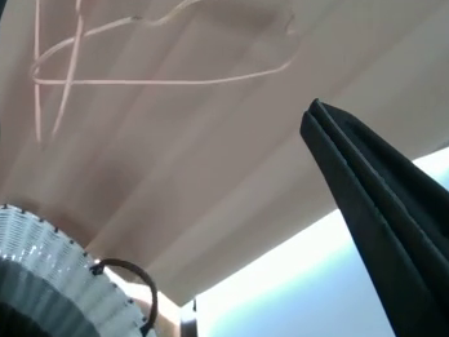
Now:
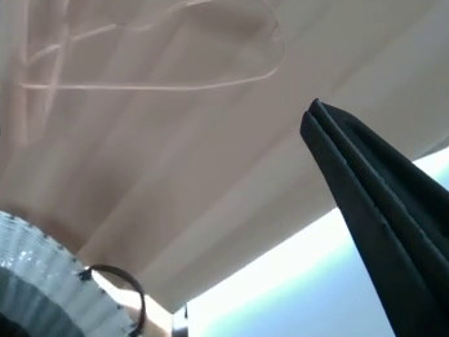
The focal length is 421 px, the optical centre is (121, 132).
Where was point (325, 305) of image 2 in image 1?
[334, 299]
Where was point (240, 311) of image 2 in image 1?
[248, 305]
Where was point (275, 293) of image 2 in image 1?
[283, 288]
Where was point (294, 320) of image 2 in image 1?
[303, 314]
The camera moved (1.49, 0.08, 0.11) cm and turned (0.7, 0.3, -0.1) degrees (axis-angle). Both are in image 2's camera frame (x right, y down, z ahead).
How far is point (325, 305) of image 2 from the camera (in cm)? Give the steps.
Match in image 1: (334, 299)
Lens distortion: small
Without the rotation = (334, 299) rotated by (-0.7, -0.3, 0.1) degrees = (332, 305)
Disparity in x = 332 - 325 = 7 px, too small to triangulate
Estimated depth ~ 89.0 cm
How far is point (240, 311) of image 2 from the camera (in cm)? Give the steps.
Match in image 1: (248, 305)
Lens distortion: small
Without the rotation = (248, 305) rotated by (-0.7, -0.3, 0.1) degrees = (246, 311)
Disparity in x = 246 - 240 = 6 px, too small to triangulate
Estimated depth ~ 108.1 cm
